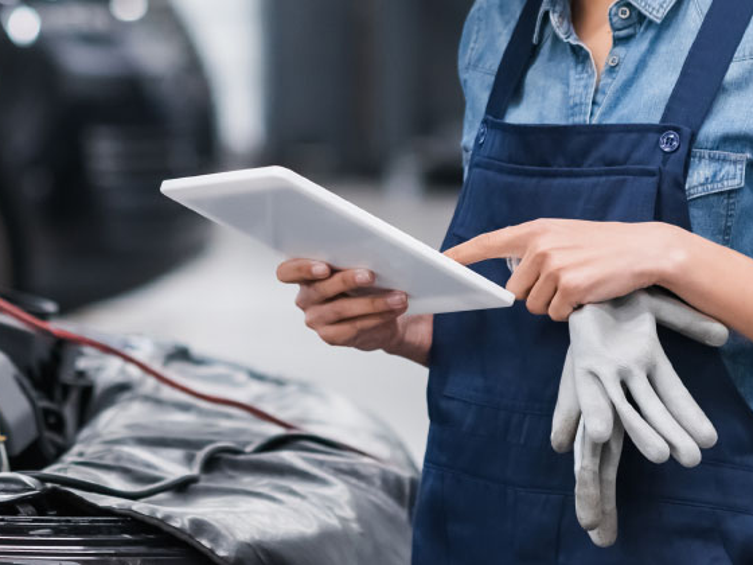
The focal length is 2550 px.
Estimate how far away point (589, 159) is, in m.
1.913
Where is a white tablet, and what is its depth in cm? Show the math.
Pixel: (335, 236)
Endpoints: (171, 179), (507, 304)
Apparent size = √((507 - 171)² + (304 - 179)²) = 358 px
True size ≈ 25.7 cm
Distance = focal length × true size / apparent size = 2550 × 25.7 / 358 = 183.1 cm
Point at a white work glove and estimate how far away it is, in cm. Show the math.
Pixel: (611, 389)
Endpoints: (593, 542), (654, 292)
Apparent size = √((654 - 593)² + (542 - 292)²) = 257 px
True size ≈ 18.5 cm
Distance = focal length × true size / apparent size = 2550 × 18.5 / 257 = 183.6 cm
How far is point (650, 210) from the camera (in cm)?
187.6
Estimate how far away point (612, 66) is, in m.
1.931
